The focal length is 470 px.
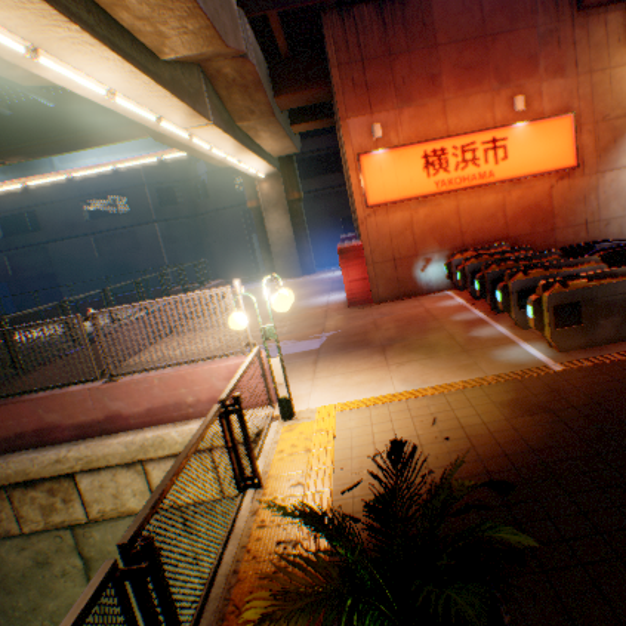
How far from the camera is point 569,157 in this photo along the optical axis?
46.8ft

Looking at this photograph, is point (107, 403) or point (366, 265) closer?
point (107, 403)

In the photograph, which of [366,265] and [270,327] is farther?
[366,265]

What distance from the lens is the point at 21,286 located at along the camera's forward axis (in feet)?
155

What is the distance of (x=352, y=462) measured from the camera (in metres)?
5.74

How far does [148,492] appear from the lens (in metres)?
8.41

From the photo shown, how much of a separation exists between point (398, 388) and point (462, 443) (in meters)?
2.27

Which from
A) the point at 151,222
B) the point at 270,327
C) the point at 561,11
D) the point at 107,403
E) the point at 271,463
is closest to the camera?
the point at 271,463

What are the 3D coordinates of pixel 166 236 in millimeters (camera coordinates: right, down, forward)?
(-12049, -6369, 41130)

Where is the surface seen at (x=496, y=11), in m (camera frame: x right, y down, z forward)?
(5.47, -8.91, 13.84)

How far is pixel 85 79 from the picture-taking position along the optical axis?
9.12 metres

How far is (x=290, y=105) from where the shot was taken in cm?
1942

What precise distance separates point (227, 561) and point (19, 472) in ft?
17.9

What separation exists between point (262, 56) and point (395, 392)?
45.9 ft

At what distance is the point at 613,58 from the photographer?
45.3 ft

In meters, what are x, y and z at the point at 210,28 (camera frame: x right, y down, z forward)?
(-1.89, -5.38, 9.38)

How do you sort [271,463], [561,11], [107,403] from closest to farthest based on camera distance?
1. [271,463]
2. [107,403]
3. [561,11]

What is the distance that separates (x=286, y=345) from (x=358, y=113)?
7.61 m

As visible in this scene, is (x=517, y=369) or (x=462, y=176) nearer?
(x=517, y=369)

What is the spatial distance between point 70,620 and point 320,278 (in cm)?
2402

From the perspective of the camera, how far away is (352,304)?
15970 mm

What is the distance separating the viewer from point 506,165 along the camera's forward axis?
14.4 meters

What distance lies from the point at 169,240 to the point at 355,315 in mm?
30584
